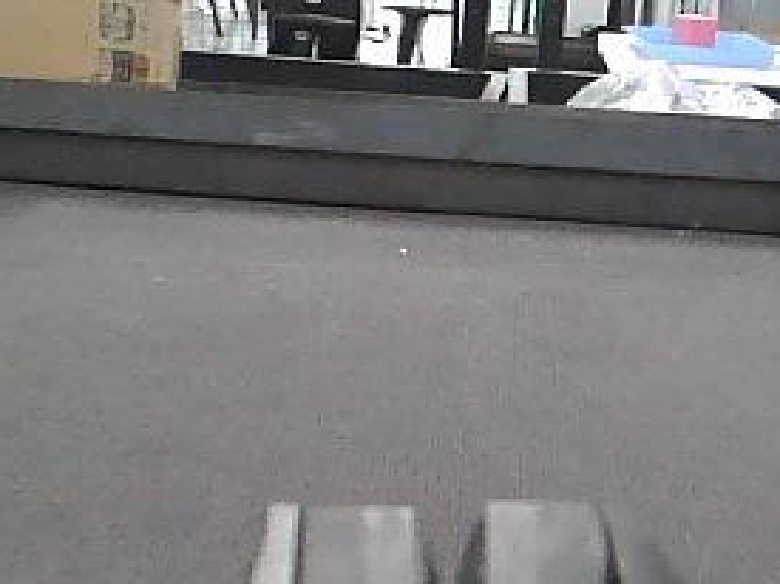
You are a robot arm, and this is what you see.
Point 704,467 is 0.00 metres above the work surface.
